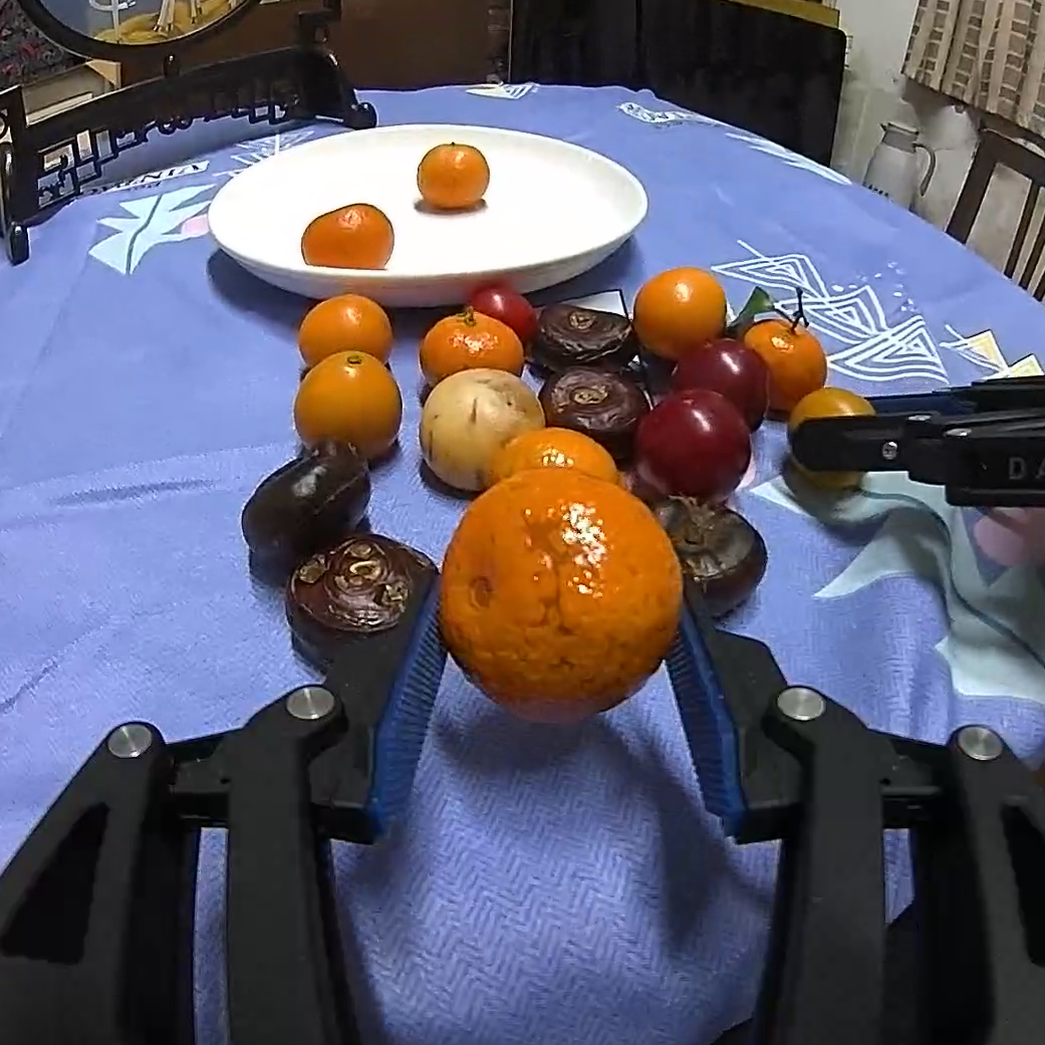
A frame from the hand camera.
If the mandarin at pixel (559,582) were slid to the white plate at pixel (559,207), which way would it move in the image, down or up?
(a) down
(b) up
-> b
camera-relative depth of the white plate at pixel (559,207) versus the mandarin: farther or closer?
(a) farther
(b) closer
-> a
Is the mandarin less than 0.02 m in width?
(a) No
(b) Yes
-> a
